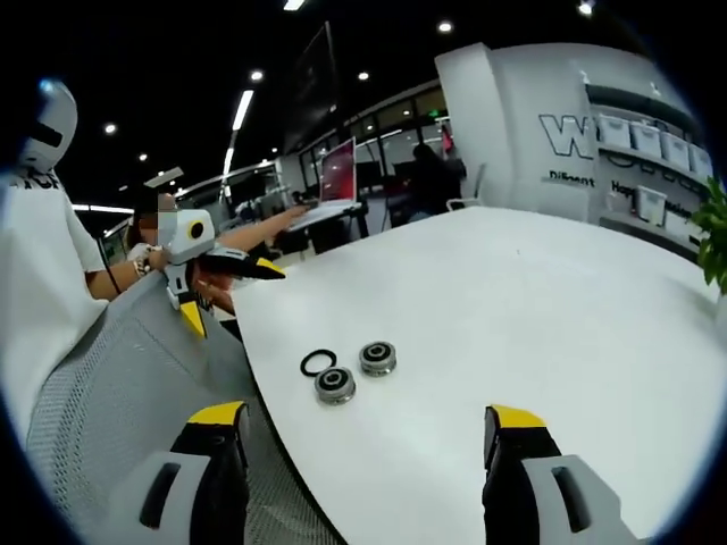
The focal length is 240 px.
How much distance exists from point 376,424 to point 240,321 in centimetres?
34.2

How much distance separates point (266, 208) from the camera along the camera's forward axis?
3427mm

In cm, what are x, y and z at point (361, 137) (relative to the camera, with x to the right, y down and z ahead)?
(-8.8, -263.7, 359.8)

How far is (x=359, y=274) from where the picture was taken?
1.719 feet

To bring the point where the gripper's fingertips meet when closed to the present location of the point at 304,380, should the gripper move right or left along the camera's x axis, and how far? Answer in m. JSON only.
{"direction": "left", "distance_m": 0.076}

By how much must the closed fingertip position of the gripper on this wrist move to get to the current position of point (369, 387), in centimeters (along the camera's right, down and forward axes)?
(-0.1, 4.2, 11.2)

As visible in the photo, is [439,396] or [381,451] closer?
[381,451]

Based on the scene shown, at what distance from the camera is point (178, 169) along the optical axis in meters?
2.81

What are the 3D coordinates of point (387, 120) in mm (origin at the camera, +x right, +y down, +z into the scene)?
(329, -2635, 3086)

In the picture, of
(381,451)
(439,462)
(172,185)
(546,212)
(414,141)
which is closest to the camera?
(439,462)

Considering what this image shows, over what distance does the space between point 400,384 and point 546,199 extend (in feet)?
7.02

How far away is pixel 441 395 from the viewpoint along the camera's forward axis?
0.688ft

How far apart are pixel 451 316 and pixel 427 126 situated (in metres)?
3.31

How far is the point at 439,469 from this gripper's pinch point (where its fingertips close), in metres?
0.10

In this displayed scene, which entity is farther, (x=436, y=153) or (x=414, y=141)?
(x=414, y=141)

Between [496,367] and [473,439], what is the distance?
0.303ft

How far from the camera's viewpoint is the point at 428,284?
424 mm

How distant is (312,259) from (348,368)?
483 millimetres

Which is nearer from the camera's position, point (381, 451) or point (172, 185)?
point (381, 451)

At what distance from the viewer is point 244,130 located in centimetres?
298.5

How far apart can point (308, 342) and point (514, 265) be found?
0.42 metres

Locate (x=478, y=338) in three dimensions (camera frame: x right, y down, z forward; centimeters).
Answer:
(13.8, 6.2, 27.1)

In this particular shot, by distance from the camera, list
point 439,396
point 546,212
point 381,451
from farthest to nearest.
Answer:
point 546,212
point 439,396
point 381,451

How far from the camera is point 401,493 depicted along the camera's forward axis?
130mm

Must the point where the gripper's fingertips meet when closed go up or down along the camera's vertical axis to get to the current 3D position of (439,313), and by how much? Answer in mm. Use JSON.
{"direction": "up", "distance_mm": 26}

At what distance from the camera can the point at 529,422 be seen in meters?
0.10

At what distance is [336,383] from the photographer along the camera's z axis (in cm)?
22.5
